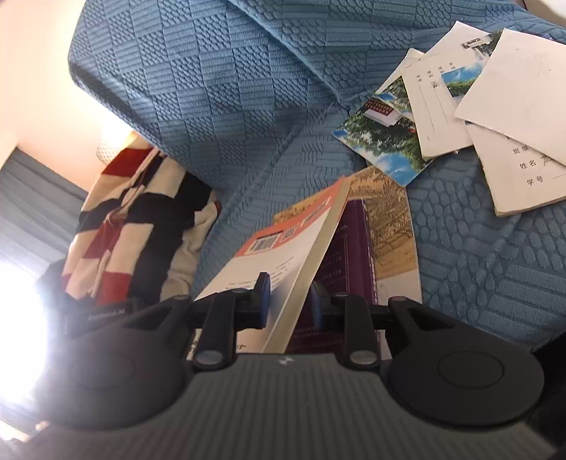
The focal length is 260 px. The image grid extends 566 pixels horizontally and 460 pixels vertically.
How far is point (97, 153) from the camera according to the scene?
203.5 centimetres

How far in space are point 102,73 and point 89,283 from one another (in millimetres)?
440

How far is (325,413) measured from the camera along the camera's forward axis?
0.040 meters

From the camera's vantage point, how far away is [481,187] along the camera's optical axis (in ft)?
0.519

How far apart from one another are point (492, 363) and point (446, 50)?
34.7 centimetres

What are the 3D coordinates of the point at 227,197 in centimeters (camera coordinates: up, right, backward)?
(4.9, -12.6, -53.5)

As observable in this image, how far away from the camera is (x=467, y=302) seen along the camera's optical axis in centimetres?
13.5

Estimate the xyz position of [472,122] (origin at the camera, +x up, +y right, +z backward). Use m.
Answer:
(0.088, 0.164, -0.179)

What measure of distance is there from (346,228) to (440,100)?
0.560 feet

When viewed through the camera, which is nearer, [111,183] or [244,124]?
[244,124]

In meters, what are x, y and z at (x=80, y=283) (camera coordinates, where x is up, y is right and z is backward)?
(-0.144, -0.483, -0.459)

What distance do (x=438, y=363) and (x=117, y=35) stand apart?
556 millimetres

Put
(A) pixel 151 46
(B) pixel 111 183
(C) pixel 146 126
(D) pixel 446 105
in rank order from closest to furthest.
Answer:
(D) pixel 446 105
(A) pixel 151 46
(C) pixel 146 126
(B) pixel 111 183

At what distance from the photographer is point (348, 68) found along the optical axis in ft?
1.007

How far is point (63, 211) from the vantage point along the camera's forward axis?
232.6cm

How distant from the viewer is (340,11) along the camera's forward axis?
0.246 metres

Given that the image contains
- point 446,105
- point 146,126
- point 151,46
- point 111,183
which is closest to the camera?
point 446,105

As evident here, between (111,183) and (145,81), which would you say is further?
(111,183)

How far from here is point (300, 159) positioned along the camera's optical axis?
0.387 m

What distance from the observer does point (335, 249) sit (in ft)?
0.677

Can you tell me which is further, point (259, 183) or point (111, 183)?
point (111, 183)

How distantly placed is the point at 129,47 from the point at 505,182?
0.550m

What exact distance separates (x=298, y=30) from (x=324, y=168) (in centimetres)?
18.9
